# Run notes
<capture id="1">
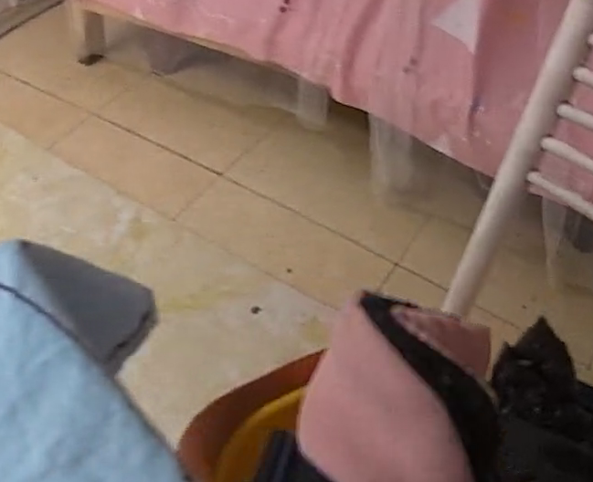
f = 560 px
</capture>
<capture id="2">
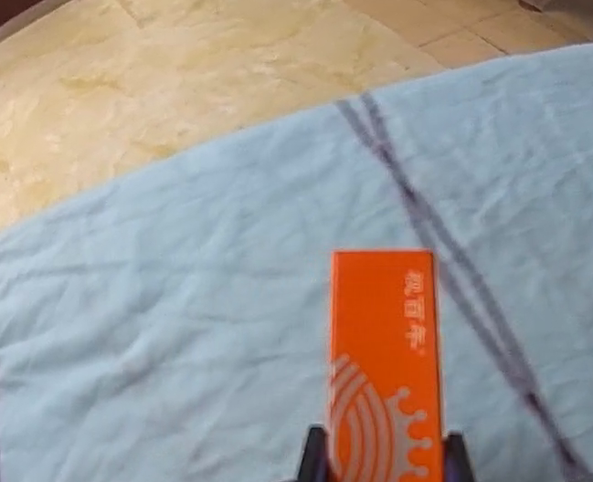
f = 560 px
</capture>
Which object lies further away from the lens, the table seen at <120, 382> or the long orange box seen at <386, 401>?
the table
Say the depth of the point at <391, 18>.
1.68 meters
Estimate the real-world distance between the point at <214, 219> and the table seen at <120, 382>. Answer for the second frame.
0.08 meters
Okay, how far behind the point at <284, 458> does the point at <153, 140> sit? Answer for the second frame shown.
1.32 meters
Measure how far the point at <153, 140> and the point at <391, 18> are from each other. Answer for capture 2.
0.82 meters
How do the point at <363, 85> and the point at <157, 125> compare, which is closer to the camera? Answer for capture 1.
the point at <363, 85>
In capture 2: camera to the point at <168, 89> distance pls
1.64 meters
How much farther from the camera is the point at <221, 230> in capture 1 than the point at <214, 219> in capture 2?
1.07 meters
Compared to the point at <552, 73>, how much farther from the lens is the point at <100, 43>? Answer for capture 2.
1.64 meters
